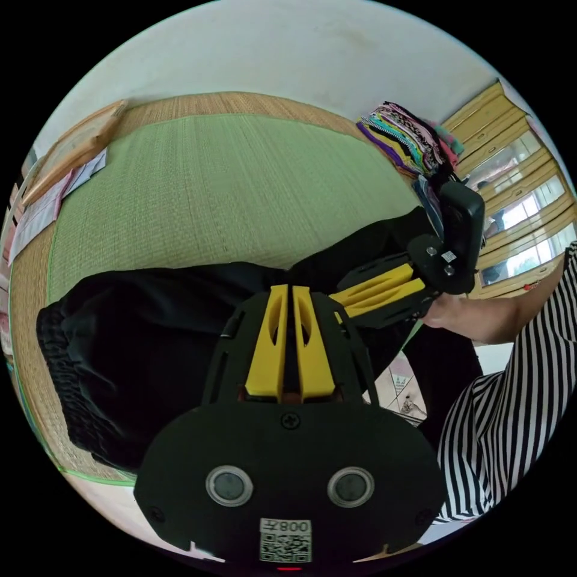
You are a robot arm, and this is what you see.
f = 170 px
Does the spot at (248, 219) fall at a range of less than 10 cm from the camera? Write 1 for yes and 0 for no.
0
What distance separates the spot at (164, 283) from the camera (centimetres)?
That's 17.5 cm.
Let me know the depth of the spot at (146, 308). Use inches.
6.3 in from the camera.
